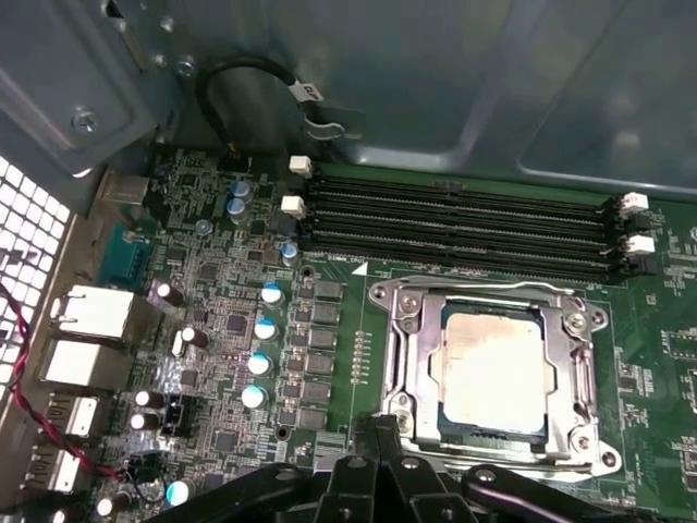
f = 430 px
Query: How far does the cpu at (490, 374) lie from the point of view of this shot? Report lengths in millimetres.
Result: about 170 millimetres
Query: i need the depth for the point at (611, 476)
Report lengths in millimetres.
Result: about 166 millimetres
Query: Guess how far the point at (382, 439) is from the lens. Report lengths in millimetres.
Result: about 125 millimetres
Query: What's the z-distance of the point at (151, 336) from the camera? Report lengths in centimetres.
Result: about 18.1 centimetres
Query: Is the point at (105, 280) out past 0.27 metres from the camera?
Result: no
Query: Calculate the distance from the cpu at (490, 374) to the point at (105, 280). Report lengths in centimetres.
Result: about 16.2 centimetres
